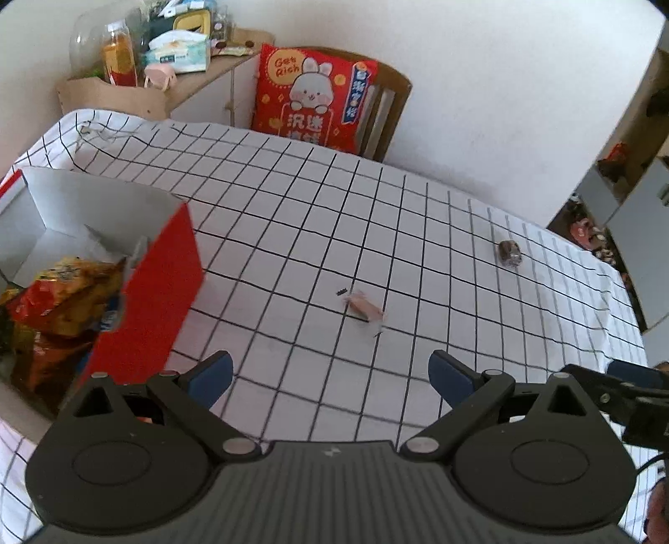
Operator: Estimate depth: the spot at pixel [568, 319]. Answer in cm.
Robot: 36.5 cm.
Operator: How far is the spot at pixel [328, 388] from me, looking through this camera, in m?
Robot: Roughly 0.267 m.
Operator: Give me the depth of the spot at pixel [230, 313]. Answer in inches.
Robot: Looks like 11.5 in.
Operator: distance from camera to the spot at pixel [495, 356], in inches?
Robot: 12.3 in from the camera.
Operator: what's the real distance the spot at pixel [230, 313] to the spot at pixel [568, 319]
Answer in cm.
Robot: Best guess: 45.6 cm.
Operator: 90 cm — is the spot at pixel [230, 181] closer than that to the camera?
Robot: yes
